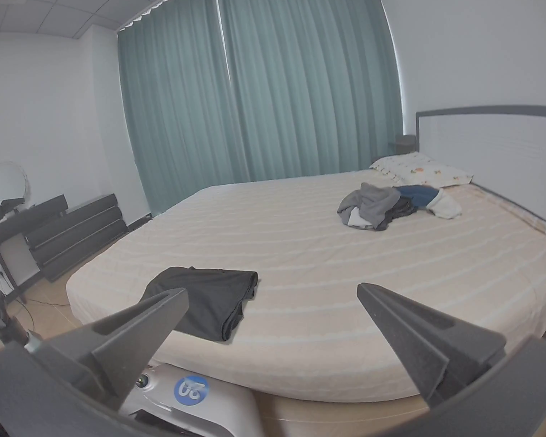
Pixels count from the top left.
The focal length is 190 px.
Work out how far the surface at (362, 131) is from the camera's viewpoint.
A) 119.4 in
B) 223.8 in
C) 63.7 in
C
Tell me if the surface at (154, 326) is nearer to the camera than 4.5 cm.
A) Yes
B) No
B
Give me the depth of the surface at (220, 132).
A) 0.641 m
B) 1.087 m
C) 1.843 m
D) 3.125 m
C
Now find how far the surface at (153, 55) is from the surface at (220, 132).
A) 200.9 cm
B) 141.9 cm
B
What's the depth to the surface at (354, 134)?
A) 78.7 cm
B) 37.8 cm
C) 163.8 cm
C
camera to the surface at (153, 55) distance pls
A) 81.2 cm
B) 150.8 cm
B
